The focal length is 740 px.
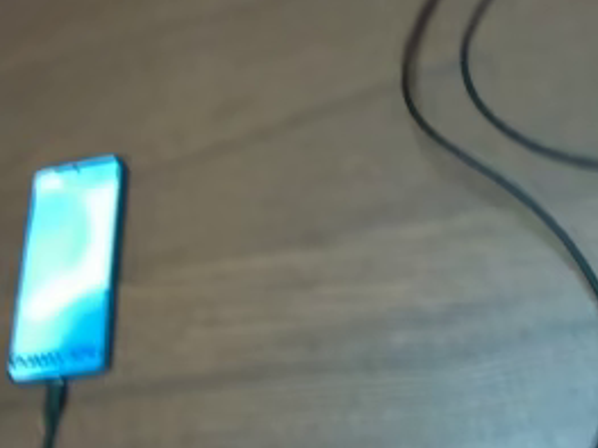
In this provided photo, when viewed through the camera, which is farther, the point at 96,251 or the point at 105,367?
the point at 96,251

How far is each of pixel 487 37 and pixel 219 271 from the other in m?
0.24

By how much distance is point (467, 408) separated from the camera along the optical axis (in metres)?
0.40

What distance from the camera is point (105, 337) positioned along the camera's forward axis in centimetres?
49.7

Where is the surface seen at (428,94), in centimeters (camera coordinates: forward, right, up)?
(49.0, 8.8, 8.6)

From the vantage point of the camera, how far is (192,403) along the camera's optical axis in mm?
463

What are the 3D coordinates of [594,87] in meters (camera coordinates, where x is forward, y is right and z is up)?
(0.448, 0.186, 0.086)

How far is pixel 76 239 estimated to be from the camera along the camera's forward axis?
1.769ft

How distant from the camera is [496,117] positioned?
464 mm

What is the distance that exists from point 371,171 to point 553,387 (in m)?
0.18

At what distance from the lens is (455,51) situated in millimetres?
496

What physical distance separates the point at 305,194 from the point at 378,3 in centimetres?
15.6

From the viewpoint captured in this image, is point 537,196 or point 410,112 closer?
point 537,196

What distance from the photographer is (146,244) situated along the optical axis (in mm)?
525

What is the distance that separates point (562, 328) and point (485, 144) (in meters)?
0.13

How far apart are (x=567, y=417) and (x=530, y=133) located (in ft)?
0.58

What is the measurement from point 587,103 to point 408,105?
115mm

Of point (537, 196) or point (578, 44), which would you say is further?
point (578, 44)

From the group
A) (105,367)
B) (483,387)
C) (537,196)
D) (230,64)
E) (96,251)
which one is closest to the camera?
(483,387)

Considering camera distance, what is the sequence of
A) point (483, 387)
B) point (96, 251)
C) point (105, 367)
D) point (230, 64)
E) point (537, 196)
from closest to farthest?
point (483, 387), point (537, 196), point (105, 367), point (96, 251), point (230, 64)

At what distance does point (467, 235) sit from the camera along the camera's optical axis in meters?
0.44

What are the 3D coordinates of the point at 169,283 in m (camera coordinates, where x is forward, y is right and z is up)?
(0.505, -0.085, -0.040)

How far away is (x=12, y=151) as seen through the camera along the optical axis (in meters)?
0.61
